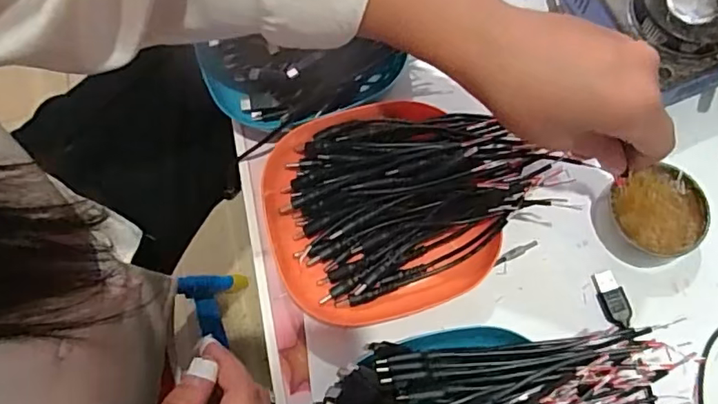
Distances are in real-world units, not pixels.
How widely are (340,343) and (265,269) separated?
6.9 centimetres

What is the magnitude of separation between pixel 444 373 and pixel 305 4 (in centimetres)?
20.5

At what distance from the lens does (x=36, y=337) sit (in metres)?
0.25

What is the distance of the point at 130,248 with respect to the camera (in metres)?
0.48

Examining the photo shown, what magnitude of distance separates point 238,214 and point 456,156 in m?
0.62

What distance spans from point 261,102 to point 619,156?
23.5 centimetres

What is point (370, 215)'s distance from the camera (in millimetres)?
349

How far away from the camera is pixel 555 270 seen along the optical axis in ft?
1.16

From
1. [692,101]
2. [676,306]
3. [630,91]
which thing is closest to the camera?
[630,91]

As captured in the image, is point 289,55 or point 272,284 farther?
point 289,55

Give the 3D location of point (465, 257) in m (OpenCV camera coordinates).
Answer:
(0.067, 0.035, 0.342)

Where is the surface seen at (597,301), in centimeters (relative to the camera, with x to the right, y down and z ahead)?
(15.5, 6.4, 34.5)

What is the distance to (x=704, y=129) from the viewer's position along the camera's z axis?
1.256 ft

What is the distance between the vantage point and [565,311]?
34.4 cm

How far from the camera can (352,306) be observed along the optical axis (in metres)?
0.34

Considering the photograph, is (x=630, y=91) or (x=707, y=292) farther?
(x=707, y=292)

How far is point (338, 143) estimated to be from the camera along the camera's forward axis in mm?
358

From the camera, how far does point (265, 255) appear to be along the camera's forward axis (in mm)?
364

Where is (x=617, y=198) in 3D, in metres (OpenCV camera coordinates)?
(0.164, -0.002, 0.337)

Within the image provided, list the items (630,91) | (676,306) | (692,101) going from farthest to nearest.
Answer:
1. (692,101)
2. (676,306)
3. (630,91)

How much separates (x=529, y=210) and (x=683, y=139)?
131 millimetres

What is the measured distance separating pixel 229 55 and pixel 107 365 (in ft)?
0.73
